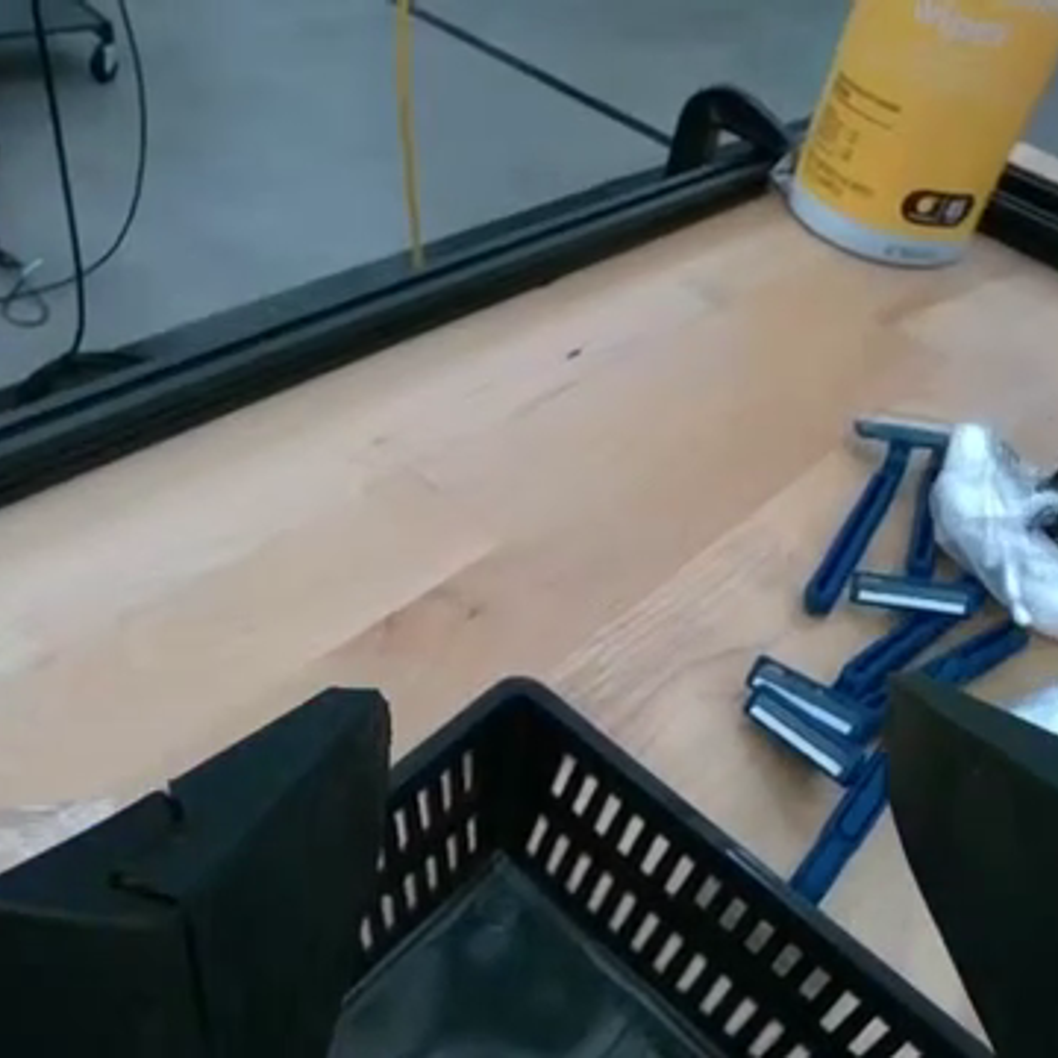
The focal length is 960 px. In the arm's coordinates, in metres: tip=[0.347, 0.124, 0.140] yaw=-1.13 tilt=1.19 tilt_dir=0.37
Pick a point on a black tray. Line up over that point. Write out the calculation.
Black tray: pixel (580, 930)
Spot straight below the gripper: below the image
Error right in the image ~ 0.023 m
Error up in the image ~ 0.039 m
Image right, in the arm's axes = (cos(yaw), sin(yaw)) = (cos(-1.13), sin(-1.13)) = (0.427, -0.904)
Image up, in the arm's axes = (-sin(yaw), cos(yaw)) = (0.904, 0.427)
Move = error right * image right + error up * image up = 0.023 * (0.427, -0.904) + 0.039 * (0.904, 0.427) = (0.045, -0.004) m
New position = tip + move = (0.347, 0.124) + (0.045, -0.004) = (0.392, 0.120) m
Distance to move = sqrt(0.045**2 + (-0.004)**2) = 0.045 m
Already lined up (within 0.02 m)? 0.045 >= 0.02, so no
